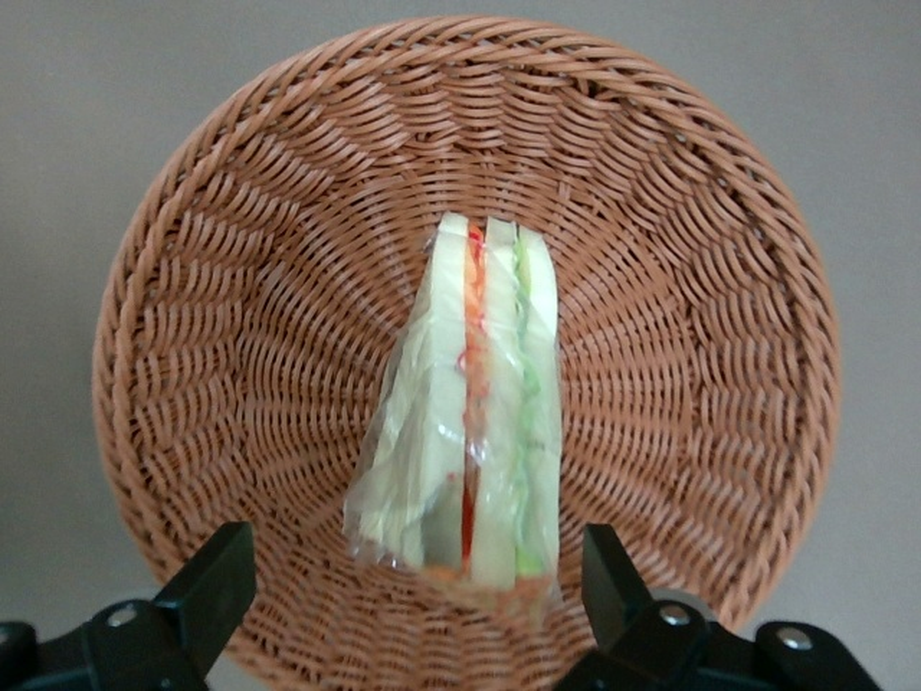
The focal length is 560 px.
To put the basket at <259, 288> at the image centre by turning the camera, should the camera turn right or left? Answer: Left
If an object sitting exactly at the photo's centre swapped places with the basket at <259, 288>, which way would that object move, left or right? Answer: Left
